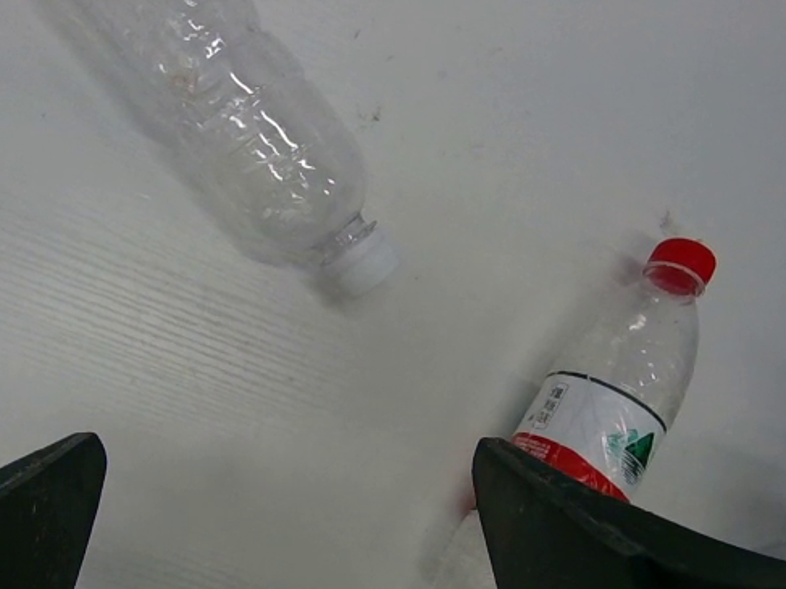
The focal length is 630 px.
Prompt: If the gripper slid straight sideways into the red-capped bottle located at x=602, y=410, which side of the red-capped bottle located at x=602, y=410, as the camera sees it, would take the hit, left or right?
a: right b: left
Response: b

Prompt: If someone wants the gripper to back off from the red-capped bottle located at x=602, y=410, which way, left or right, should they move it in the camera's view?
a: right b: left
Response: b

Prompt: With y measured upward from the image's bottom edge, which of the red cap located at x=689, y=254 or the red-capped bottle located at x=602, y=410 comes first when sorting by y descending?
a: the red-capped bottle b: the red cap
Response: b

